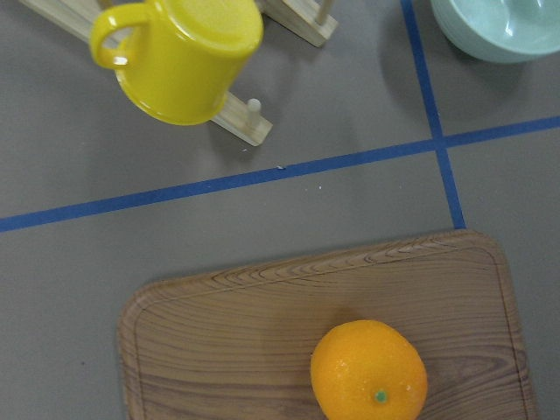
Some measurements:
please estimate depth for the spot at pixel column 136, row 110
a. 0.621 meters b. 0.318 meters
b
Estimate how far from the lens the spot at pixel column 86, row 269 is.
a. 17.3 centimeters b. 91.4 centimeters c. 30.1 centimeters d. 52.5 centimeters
c
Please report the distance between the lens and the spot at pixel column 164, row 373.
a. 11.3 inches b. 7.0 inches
a
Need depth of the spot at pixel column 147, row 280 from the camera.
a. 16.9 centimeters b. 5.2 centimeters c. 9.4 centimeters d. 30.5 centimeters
d
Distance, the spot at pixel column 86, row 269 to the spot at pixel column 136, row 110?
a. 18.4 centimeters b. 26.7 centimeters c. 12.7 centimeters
c
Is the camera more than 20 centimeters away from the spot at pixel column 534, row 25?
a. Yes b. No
a
